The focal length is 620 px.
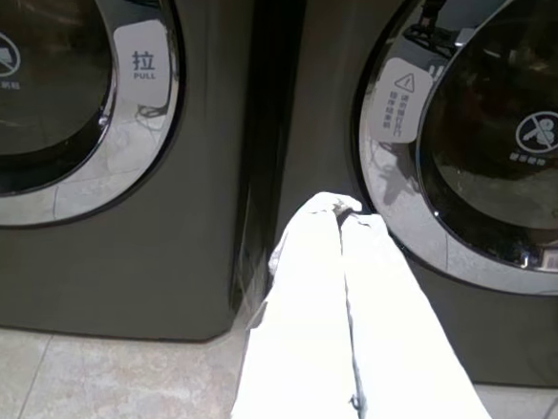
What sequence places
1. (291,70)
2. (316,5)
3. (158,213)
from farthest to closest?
(158,213) → (291,70) → (316,5)

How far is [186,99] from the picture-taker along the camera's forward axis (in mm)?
689

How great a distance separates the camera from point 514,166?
28.06 inches

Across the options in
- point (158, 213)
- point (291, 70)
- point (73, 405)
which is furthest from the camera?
point (73, 405)

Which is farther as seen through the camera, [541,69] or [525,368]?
[525,368]

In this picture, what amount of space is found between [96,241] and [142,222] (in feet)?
0.272

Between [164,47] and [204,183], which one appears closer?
[164,47]

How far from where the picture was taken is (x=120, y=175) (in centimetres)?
76.5

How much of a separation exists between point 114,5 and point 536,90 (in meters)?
0.425

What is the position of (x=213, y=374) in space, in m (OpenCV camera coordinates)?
(-0.111, 0.286, 1.044)

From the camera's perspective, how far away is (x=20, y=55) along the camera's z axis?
0.650m

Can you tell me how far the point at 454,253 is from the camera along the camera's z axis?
80.6 centimetres

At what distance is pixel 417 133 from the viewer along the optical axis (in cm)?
67.9

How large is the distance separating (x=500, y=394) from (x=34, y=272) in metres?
0.809

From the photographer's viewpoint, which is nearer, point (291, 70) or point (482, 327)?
point (291, 70)

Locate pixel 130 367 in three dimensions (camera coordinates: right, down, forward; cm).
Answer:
(-25.4, 27.3, 104.0)

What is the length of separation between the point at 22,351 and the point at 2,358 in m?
0.033

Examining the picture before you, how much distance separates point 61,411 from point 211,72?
0.632 meters

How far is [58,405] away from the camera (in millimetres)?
982

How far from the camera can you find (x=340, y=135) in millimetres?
698

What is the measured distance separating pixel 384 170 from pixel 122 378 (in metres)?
0.595

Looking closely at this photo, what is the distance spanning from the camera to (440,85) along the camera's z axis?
0.634 m

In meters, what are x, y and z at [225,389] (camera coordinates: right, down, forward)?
(-0.088, 0.305, 1.019)
